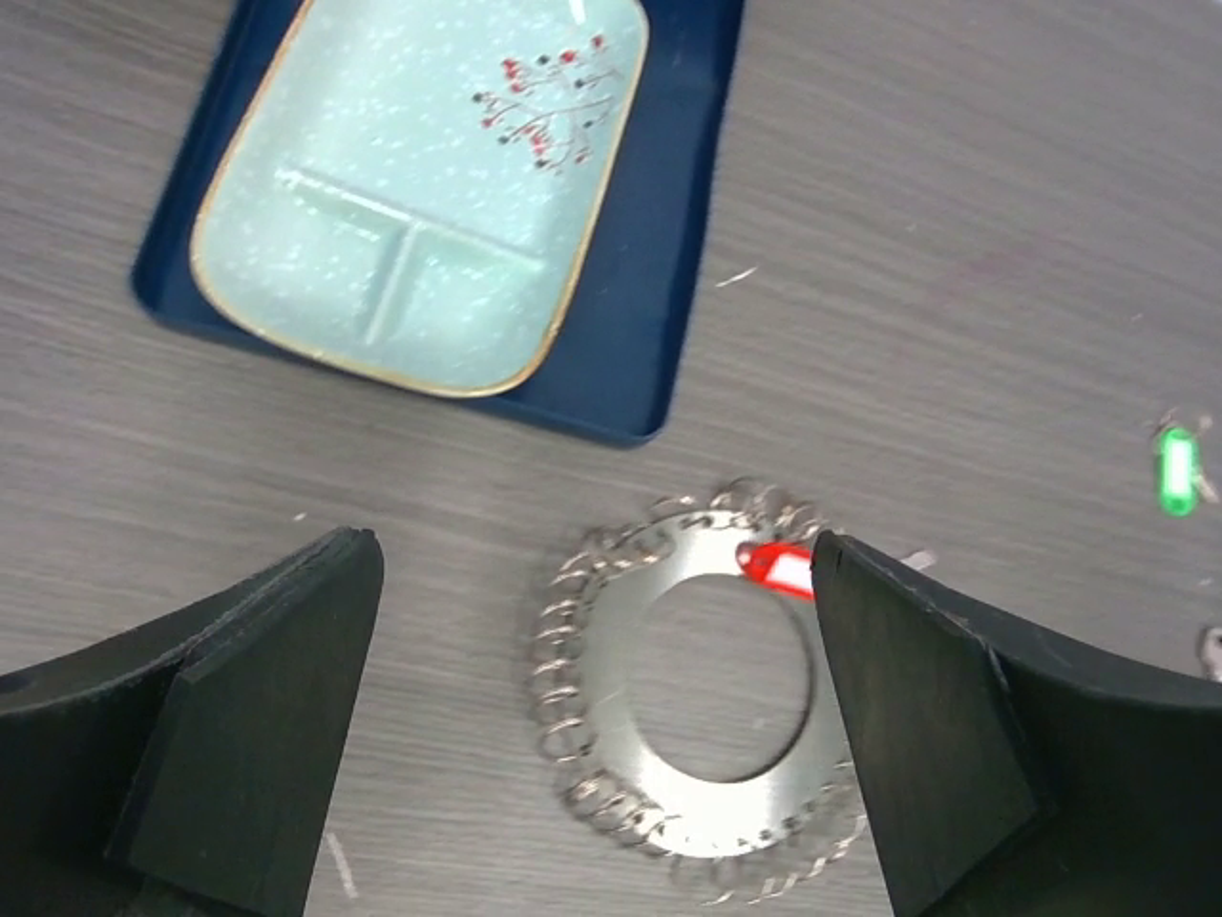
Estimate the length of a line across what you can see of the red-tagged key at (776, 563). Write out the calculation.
Physical size ≈ 2.0 cm
Edges: (776, 543), (776, 591)
Size in pixels = 591 − 543 = 48 px
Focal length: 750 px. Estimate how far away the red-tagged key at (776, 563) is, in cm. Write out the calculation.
Depth = focal length × physical size ÷ size in pixels = 750 × 2.0 ÷ 48 = 31.2 cm
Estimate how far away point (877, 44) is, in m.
0.412
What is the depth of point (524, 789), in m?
0.281
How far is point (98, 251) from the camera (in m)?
0.276
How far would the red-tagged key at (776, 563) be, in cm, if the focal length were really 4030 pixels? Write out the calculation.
Depth = focal length × physical size ÷ size in pixels = 4030 × 2.0 ÷ 48 = 167.9 cm
